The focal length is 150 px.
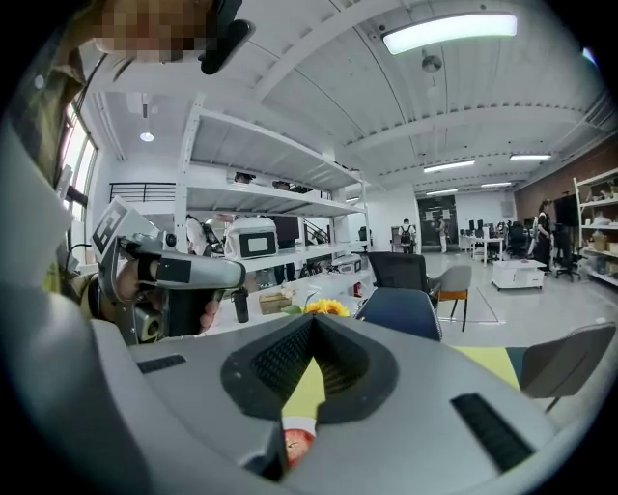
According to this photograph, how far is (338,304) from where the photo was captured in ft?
1.408

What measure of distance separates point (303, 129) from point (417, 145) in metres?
2.438

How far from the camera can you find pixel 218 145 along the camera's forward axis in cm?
81.5

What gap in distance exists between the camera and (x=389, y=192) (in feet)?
16.430

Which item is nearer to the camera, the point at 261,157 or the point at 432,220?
the point at 261,157

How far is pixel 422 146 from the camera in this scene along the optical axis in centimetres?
231.5

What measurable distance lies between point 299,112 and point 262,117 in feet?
1.964

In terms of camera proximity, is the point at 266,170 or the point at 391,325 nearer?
the point at 391,325

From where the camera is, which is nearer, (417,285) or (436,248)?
(417,285)

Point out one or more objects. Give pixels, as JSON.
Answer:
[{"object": "apple", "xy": [297, 447]}]

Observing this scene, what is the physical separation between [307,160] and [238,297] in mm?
1240

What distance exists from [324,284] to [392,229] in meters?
4.683

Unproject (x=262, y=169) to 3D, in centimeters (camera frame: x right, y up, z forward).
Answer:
(-51.6, 75.2, 133.4)

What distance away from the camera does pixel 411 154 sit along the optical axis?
2691 mm

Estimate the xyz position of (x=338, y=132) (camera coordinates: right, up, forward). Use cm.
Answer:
(43.8, 193.8, 216.1)

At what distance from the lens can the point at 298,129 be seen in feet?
5.600

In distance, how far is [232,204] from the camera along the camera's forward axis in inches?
40.41

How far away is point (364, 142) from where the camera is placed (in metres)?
2.284
